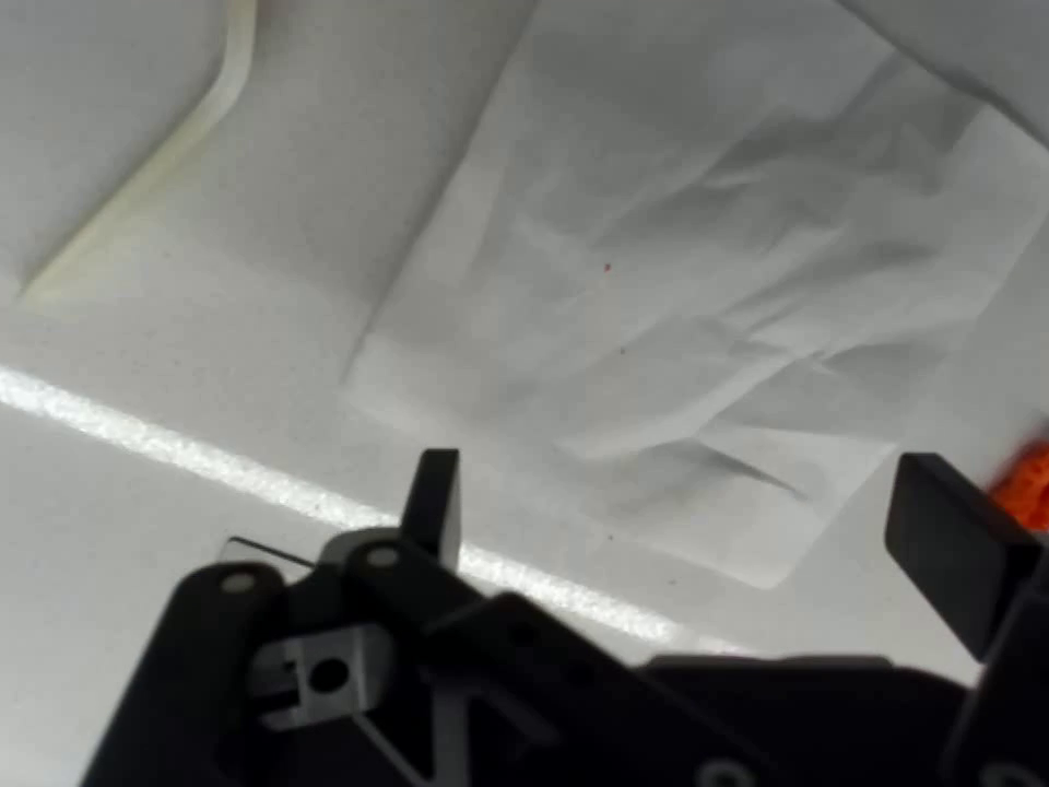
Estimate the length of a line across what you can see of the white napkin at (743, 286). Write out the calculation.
Actual span ~ 12.3 cm
Opposite edges: (474, 137), (924, 387)
Span in pixels = sqrt((924 - 474)**2 + (387 - 137)**2) = 515 px
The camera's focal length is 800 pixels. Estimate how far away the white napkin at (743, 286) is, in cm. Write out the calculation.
Distance from the camera = focal length * actual span / span in pixels = 800 * 12.3 / 515 = 19.1 cm
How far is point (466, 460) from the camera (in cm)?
18.9
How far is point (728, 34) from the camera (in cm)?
16.3
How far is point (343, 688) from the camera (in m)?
0.116
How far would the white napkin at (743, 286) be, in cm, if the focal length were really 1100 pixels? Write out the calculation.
Distance from the camera = focal length * actual span / span in pixels = 1100 * 12.3 / 515 = 26.3 cm
